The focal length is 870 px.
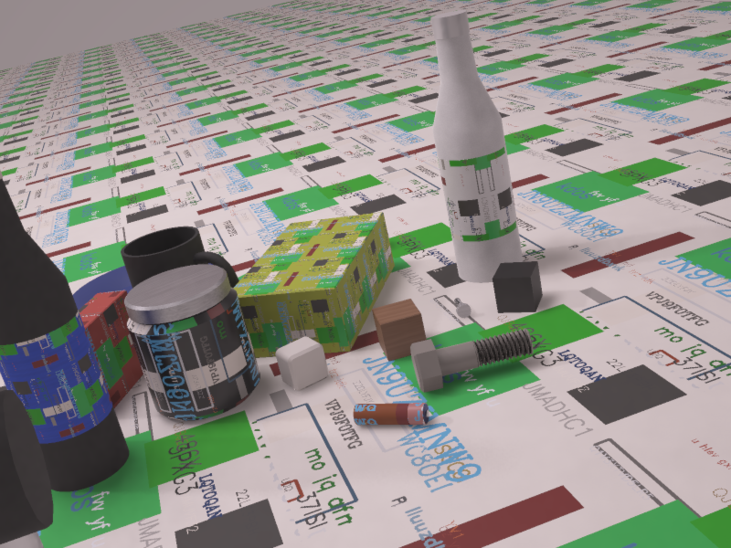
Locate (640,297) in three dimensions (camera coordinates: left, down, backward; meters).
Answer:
(-0.217, 0.018, -0.686)

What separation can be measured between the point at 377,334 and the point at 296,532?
0.225 m

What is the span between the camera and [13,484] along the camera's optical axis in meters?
0.327

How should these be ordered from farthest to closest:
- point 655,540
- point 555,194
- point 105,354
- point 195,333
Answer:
1. point 555,194
2. point 105,354
3. point 195,333
4. point 655,540

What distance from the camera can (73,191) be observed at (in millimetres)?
1483

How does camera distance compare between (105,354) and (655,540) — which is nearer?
(655,540)

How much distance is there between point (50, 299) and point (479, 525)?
30.2cm

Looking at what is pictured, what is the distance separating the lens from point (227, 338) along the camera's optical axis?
637 mm

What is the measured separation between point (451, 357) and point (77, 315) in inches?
10.16

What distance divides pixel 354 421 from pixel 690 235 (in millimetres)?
377

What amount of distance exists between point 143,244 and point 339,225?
18.2 cm

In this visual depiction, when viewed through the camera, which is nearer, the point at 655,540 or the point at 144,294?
the point at 655,540

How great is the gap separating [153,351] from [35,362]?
91 millimetres

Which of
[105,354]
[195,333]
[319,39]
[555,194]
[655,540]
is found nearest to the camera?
[655,540]

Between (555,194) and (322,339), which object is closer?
(322,339)

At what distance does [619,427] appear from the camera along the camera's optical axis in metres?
0.532

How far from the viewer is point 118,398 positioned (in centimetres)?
70.2

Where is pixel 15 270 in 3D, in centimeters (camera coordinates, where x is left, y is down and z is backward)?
(22.0, -0.2, -54.6)

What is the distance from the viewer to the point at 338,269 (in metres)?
0.717

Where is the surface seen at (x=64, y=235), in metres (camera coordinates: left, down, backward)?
(0.426, -0.055, -1.228)

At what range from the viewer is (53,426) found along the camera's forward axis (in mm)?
576

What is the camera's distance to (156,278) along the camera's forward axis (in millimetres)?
671

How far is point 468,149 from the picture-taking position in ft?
2.387
